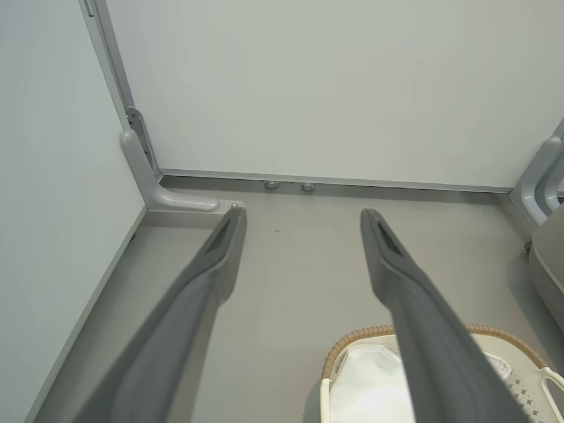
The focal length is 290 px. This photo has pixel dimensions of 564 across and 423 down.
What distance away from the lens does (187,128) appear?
0.698 metres

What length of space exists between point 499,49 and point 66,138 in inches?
31.02

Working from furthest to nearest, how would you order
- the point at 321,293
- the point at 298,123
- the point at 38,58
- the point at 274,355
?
the point at 298,123 > the point at 321,293 > the point at 274,355 > the point at 38,58

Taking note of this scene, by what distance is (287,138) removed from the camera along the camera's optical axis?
70.1 cm

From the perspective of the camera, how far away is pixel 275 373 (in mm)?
479

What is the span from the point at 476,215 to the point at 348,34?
0.617 m

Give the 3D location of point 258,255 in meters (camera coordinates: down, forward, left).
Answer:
(0.105, 0.675, 0.055)

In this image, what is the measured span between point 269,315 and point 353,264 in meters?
0.235

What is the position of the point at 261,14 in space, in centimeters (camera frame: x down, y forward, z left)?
(-36.6, 53.8, 3.7)

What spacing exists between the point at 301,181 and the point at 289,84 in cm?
25.4

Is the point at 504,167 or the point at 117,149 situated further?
the point at 504,167

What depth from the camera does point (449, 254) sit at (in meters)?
0.688

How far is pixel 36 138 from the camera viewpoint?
0.367 metres

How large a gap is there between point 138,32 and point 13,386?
611 millimetres

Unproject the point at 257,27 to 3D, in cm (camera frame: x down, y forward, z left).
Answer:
(-35.1, 55.2, 4.6)

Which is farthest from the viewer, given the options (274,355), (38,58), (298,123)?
(298,123)

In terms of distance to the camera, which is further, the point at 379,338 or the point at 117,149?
the point at 117,149

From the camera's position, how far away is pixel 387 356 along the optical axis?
39.9 cm

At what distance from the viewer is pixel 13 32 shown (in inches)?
12.78

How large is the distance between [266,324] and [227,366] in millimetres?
104

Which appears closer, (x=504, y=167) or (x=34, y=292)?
(x=34, y=292)

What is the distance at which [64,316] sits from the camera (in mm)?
414

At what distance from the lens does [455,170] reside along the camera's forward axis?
0.732 m
